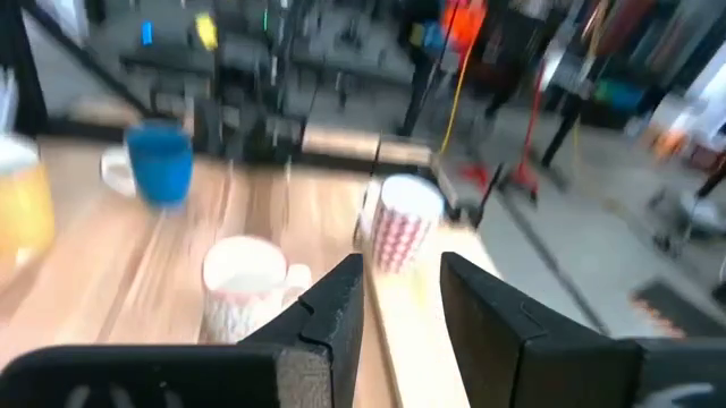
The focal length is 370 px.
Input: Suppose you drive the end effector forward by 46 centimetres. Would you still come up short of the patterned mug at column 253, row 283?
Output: No.
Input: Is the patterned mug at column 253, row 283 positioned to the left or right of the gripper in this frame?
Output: Left.
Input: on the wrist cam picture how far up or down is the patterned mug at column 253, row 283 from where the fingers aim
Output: Down by 14.5 centimetres.
